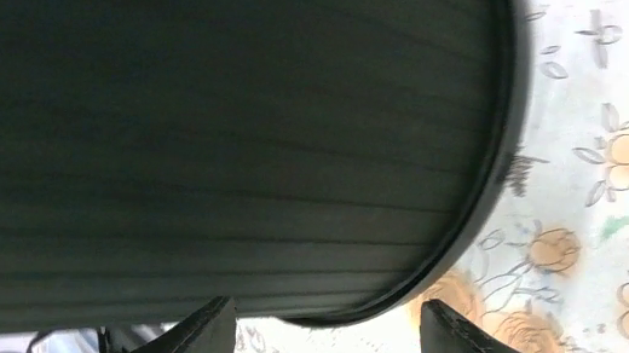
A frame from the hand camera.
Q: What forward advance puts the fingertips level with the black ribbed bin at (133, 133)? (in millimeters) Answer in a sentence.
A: I'd say 17 mm.
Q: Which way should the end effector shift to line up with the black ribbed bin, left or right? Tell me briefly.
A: The black ribbed bin? left.
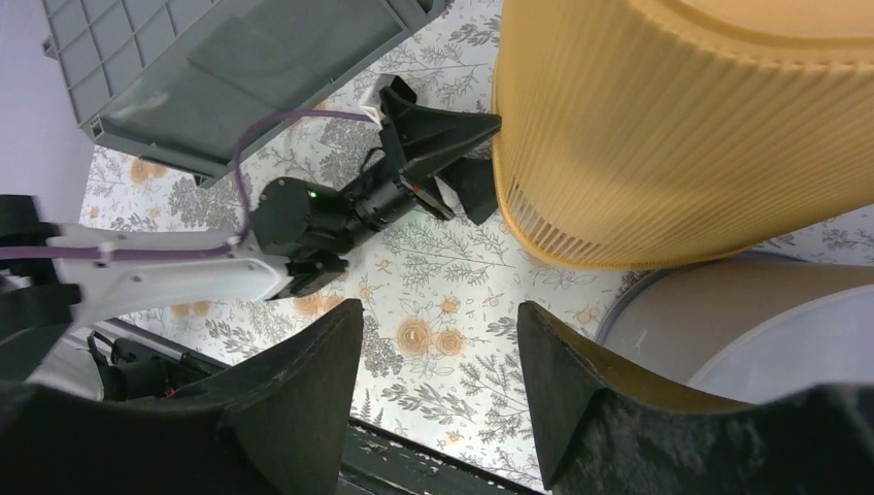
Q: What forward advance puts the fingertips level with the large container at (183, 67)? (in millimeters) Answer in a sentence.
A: I'd say 337 mm.
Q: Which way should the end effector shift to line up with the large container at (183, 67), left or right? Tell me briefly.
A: The large container at (183, 67)? left.
